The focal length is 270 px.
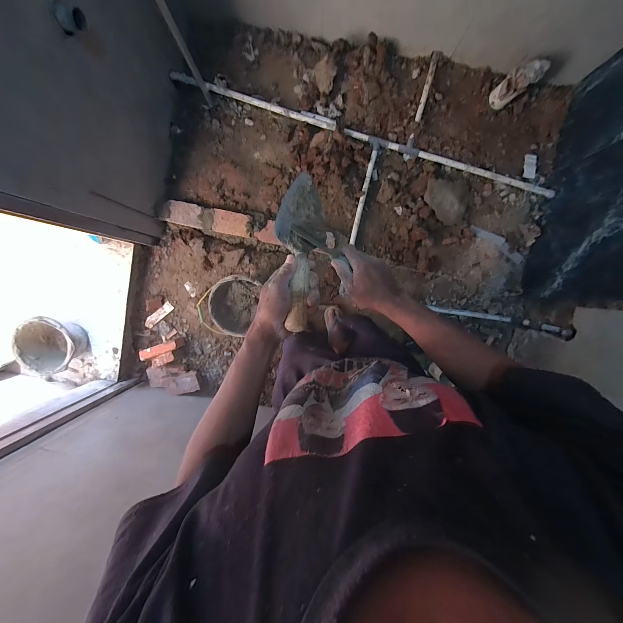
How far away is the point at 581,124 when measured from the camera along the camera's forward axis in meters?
1.19

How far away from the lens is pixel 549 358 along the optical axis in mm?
1131

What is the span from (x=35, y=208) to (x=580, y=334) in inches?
76.51

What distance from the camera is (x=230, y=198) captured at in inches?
53.01

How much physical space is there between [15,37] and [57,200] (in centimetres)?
40.2

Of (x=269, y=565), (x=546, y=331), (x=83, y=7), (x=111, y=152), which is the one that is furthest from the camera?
(x=546, y=331)

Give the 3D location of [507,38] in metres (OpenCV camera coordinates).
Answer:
(0.811, -1.129, 1.125)

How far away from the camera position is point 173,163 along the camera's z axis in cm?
137.3

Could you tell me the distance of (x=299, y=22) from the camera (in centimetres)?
125.8

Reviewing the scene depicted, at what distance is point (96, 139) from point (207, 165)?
1.526 feet

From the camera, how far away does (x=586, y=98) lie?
3.903 feet

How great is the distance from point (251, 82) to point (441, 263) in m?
1.28

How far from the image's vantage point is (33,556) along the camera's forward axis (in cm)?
53.3

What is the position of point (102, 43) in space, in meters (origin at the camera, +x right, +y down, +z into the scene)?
(-0.667, -0.854, 0.868)

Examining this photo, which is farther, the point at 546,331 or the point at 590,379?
the point at 546,331

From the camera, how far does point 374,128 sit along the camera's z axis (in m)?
1.31

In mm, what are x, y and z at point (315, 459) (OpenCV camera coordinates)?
(3, 121, 222)

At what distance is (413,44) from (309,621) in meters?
1.82

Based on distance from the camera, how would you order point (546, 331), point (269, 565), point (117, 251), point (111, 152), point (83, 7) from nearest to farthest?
point (269, 565)
point (83, 7)
point (111, 152)
point (546, 331)
point (117, 251)

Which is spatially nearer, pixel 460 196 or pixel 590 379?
pixel 590 379

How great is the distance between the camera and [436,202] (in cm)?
137.3

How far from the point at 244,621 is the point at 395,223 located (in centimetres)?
144.6

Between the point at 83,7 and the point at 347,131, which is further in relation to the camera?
the point at 347,131
